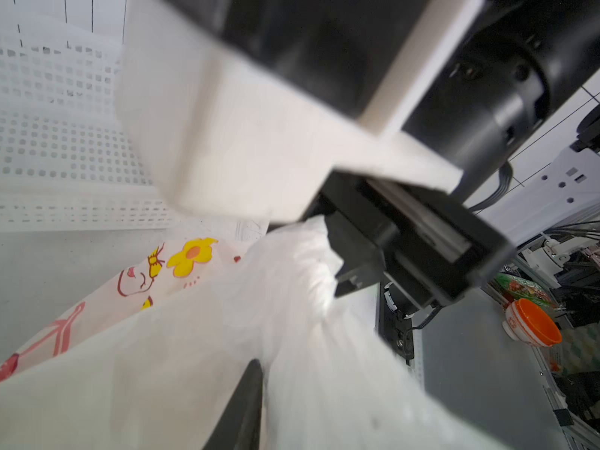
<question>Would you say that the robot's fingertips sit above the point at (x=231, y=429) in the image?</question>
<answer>yes</answer>
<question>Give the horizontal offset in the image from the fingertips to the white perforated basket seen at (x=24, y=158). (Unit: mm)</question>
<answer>308 millimeters left</answer>
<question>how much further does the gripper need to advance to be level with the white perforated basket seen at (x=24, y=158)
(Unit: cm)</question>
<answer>~24.0 centimeters</answer>
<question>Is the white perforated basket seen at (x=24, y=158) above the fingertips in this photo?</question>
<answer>yes</answer>
